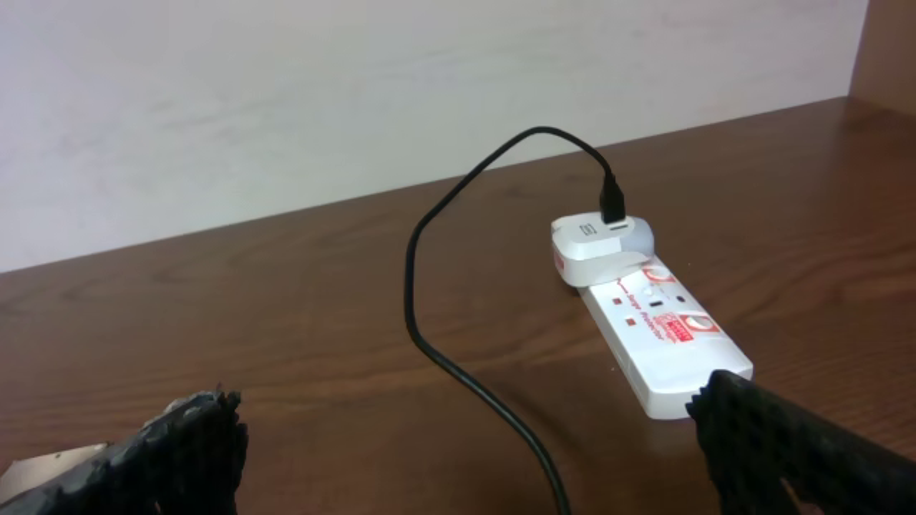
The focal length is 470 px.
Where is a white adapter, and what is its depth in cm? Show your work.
Pixel: (603, 251)
Endpoints: (555, 255), (652, 237)
Size in pixels = sqrt((652 - 555)^2 + (255 - 237)^2) = 99 px
Real size: about 7.0 cm
Depth = focal length * real size / size in pixels = 470 * 7.0 / 99 = 33.2 cm
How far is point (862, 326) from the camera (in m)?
0.29
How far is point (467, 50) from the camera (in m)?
0.53
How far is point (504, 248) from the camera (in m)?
0.45
